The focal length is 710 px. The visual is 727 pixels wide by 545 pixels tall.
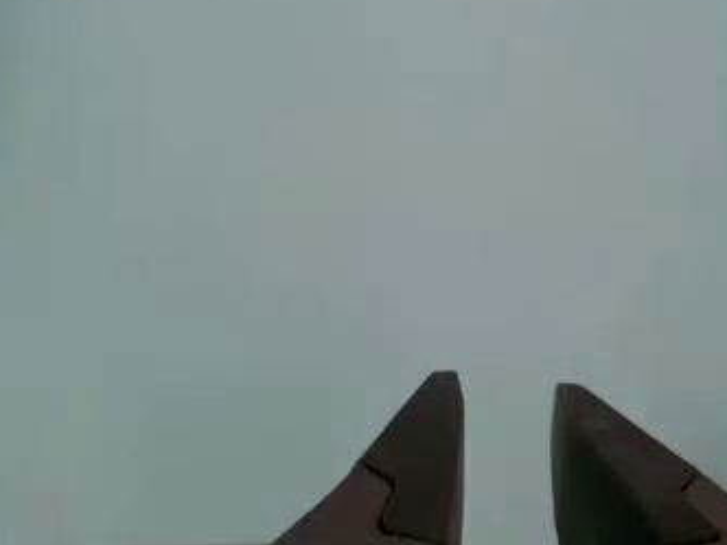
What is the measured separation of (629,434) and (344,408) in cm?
17.4

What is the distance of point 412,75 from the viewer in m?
0.261

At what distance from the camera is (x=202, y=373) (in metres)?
0.250

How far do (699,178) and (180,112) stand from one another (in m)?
0.190

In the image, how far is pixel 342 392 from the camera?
0.816ft

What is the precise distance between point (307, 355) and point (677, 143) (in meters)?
0.157

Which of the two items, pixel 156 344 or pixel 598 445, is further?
pixel 156 344

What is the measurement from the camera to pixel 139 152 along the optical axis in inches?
10.19

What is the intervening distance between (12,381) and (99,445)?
3.6 cm

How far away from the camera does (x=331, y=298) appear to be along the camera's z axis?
252 millimetres

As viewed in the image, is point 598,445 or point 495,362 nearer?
point 598,445

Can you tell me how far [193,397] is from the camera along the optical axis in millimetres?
249

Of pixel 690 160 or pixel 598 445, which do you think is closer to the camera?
pixel 598 445

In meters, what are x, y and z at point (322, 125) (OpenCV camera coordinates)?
(-0.014, -0.052, 0.259)

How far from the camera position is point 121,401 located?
249 mm

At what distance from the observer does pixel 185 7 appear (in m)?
0.264

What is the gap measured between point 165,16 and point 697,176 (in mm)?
202

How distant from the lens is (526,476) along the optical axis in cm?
24.5

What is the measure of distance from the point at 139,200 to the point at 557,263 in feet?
0.488

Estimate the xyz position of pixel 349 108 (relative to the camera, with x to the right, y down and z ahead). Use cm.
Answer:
(-0.4, -5.9, 26.0)

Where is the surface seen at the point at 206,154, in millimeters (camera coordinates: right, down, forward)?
(-54, -41, 258)
